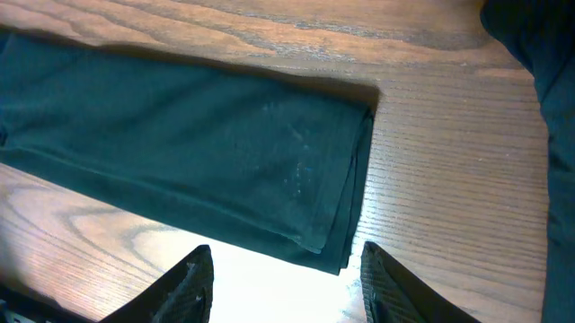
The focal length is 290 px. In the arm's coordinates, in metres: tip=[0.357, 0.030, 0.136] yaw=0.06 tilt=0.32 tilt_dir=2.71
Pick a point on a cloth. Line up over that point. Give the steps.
Cloth: pixel (218, 151)
Going straight down, the gripper lands at: (338, 156)
Offset right in the picture ≈ -0.108 m
Offset up in the picture ≈ -0.006 m
Picture right, in the arm's axes = (cos(yaw), sin(yaw)) = (cos(0.06), sin(0.06)) = (0.998, 0.060)
Picture up, in the arm's axes = (-sin(yaw), cos(yaw)) = (-0.060, 0.998)
Move = offset right × picture right + offset up × picture up = -0.108 × (0.998, 0.060) + (-0.006) × (-0.060, 0.998) = (-0.107, -0.012) m
New position = tip + move = (0.357, 0.030) + (-0.107, -0.012) = (0.250, 0.018) m
Distance to move = √((-0.107)² + (-0.012)²) = 0.108 m
Lined up before moving (within 0.02 m)? 0.108 ≥ 0.02, so no
